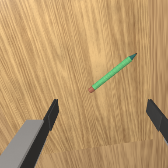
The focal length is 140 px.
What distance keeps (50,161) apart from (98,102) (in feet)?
0.686

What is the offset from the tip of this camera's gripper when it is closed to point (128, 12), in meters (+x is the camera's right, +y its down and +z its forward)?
(0.053, -0.140, 0.075)

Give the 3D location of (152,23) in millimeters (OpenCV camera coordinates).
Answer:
(116, -102, 230)

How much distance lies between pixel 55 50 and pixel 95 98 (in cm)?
12.2

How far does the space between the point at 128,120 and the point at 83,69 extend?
150 millimetres

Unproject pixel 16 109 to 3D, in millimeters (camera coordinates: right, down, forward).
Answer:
(-143, 54, 310)

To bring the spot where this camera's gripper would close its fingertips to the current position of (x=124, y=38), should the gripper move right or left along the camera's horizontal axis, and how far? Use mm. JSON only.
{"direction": "right", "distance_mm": 51}

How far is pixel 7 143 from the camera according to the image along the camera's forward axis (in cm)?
34.9

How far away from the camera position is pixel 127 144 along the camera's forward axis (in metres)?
0.330

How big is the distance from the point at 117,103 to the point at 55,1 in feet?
0.710

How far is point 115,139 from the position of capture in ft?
1.065

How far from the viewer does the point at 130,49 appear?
0.812ft

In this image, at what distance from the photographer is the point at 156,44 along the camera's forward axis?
0.242 metres

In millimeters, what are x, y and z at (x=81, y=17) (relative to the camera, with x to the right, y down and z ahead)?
(-4, -110, 234)

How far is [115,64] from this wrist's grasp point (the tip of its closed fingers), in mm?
130

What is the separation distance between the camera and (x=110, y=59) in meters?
0.257

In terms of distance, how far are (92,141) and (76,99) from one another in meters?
0.118

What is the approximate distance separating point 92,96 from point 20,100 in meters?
0.151

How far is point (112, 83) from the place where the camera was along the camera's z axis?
274 millimetres

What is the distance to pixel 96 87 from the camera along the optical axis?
26.8 centimetres

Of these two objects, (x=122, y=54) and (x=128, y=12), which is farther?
(x=122, y=54)

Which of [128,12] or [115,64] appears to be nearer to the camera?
[128,12]

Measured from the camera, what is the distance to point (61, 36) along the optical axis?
248 mm
